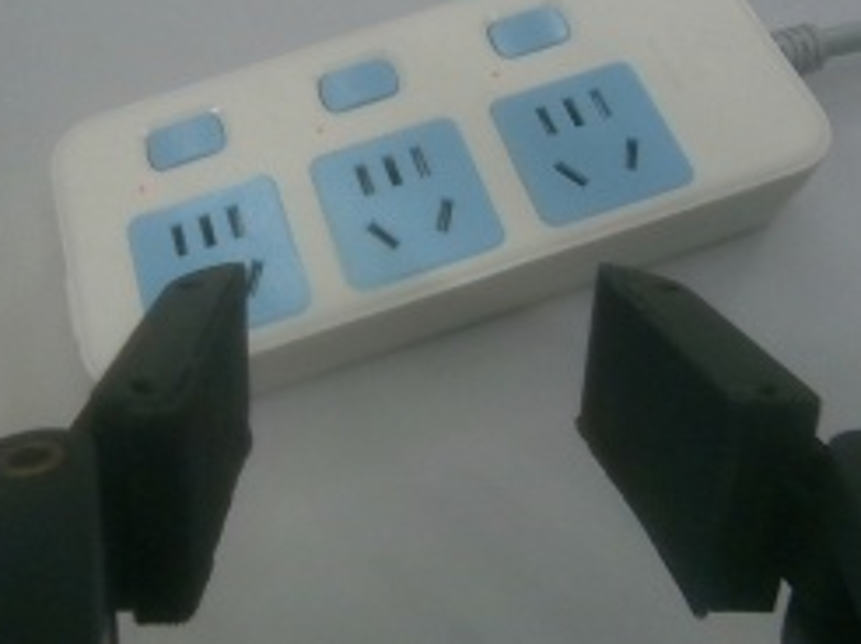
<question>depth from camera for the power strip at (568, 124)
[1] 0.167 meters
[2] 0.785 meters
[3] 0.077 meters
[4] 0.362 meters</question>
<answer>1</answer>
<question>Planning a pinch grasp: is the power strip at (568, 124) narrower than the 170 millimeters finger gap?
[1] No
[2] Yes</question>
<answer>2</answer>
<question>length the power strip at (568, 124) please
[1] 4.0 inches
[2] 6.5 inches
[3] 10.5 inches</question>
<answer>2</answer>
